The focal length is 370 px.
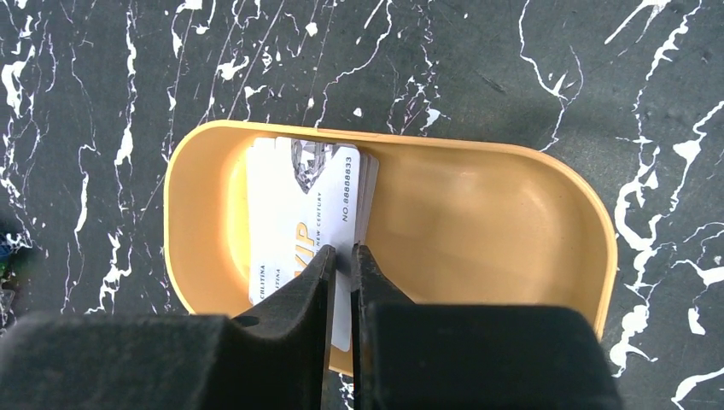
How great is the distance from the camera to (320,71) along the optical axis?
187 millimetres

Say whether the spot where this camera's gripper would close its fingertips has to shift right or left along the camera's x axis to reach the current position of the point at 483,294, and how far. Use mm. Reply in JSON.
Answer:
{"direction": "right", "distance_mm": 64}

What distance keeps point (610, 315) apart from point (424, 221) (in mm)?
88

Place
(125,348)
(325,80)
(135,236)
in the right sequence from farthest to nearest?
(135,236), (325,80), (125,348)

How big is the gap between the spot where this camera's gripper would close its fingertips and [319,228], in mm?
23

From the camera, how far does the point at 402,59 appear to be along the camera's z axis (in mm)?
171

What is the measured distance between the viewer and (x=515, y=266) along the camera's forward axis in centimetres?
16.3

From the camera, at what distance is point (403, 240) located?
18.0 centimetres

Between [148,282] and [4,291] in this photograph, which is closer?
[148,282]

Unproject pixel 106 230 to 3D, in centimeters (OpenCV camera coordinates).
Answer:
(-18.5, 1.5, 26.5)

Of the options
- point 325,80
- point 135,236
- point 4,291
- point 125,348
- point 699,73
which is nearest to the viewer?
point 125,348

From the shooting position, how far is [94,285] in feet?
0.920

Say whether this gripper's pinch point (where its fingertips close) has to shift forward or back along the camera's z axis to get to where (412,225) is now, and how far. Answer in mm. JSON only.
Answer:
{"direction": "forward", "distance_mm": 28}

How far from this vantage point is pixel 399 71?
172mm

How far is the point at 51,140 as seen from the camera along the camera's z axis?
27.3 centimetres

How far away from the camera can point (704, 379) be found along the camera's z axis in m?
0.146

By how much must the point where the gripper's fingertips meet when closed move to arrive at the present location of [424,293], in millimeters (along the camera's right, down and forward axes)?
(38, 24, 31)

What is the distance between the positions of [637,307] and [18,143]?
419 mm

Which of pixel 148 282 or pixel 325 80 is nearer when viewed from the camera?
pixel 325 80

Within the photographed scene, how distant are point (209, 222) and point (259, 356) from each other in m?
0.169

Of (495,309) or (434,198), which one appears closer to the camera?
(495,309)

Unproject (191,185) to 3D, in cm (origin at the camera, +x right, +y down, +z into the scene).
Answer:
(-8.6, -1.2, 18.5)

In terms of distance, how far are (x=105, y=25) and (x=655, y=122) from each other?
0.306 m

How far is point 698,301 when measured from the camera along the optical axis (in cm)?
14.3

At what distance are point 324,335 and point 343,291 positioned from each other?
6.9 cm

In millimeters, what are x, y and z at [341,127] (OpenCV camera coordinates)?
(-11, -41, 187)

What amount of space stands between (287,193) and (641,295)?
156mm
